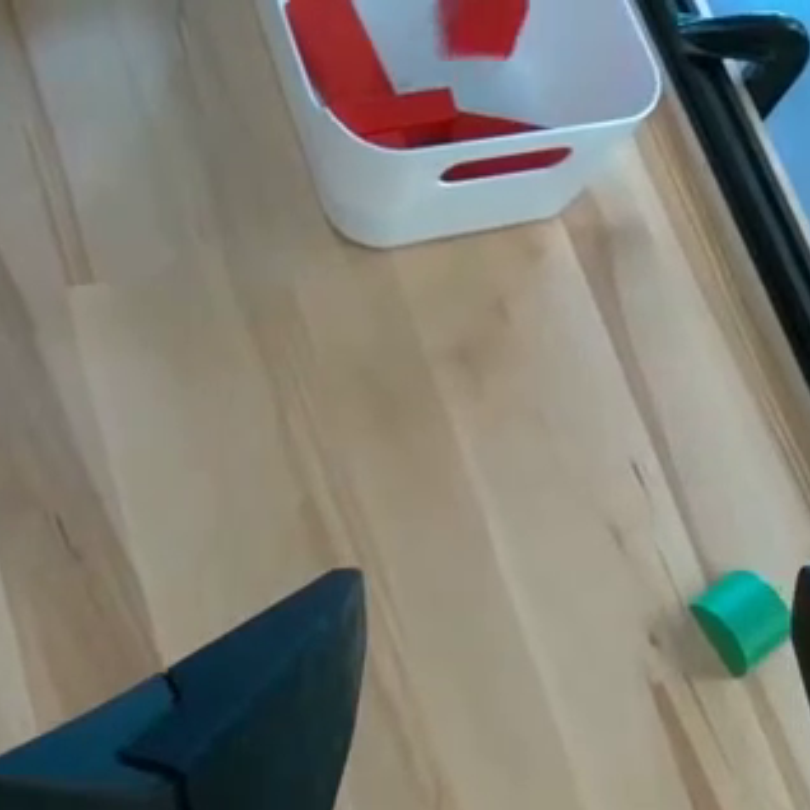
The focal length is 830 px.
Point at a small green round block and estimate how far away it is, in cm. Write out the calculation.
Position in the image: (739, 612)
Edges: (713, 584), (769, 651)
Size in pixels = √((769 - 713)² + (651 - 584)²) = 87 px
Actual size ≈ 3.6 cm
Depth = focal length · actual size / size in pixels = 830 · 3.6 / 87 = 34.3 cm
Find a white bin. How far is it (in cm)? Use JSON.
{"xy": [576, 85], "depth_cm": 39.2}
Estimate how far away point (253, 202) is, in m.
0.36
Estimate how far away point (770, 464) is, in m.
0.40
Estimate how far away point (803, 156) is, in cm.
166.2
